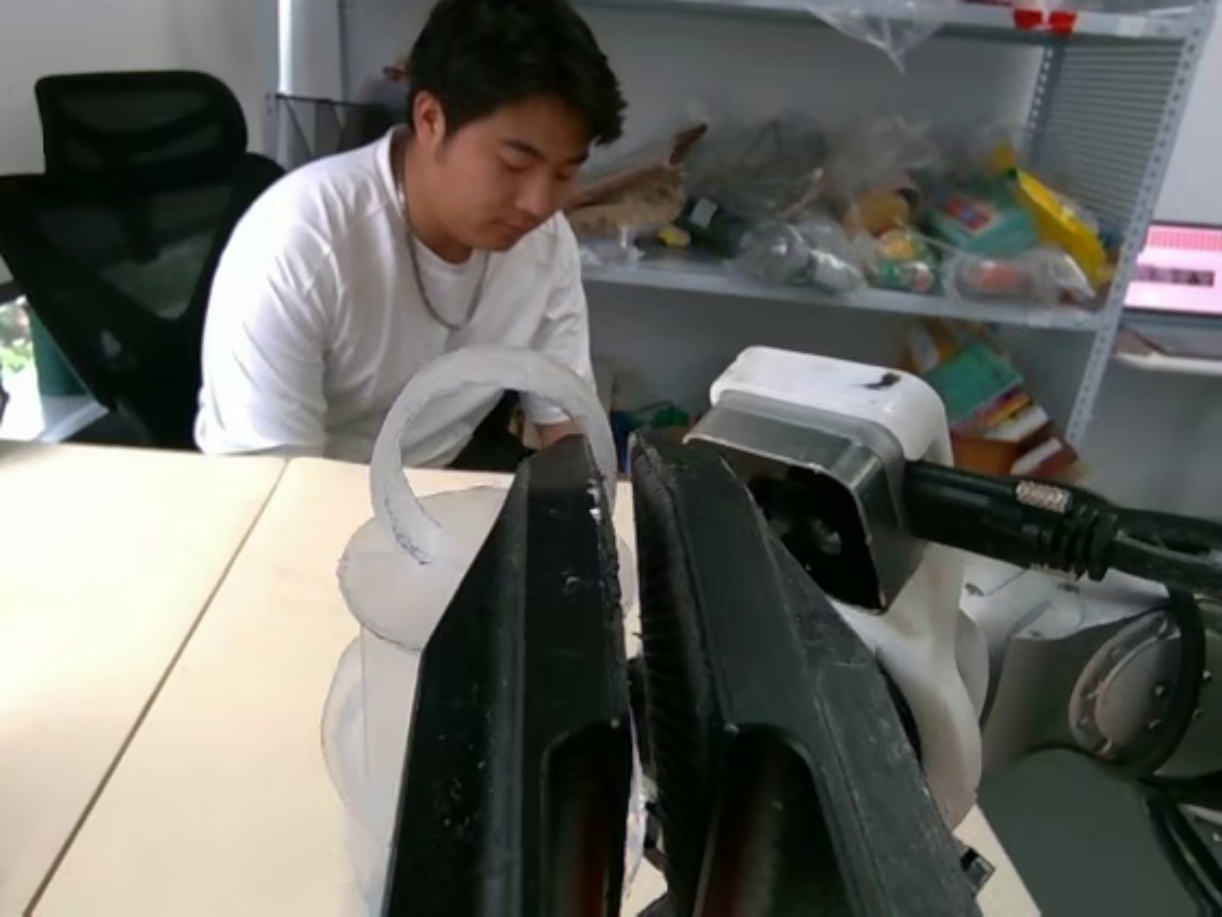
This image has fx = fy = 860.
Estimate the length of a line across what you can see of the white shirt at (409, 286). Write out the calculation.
Real span ~ 44.8 cm
Opposite edges: (202, 362), (569, 228)
Span in pixels = sqrt((569 - 202)**2 + (362 - 228)**2) = 391 px
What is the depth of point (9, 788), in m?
0.346
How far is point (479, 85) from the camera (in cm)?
77.6
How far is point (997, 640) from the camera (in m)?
0.222
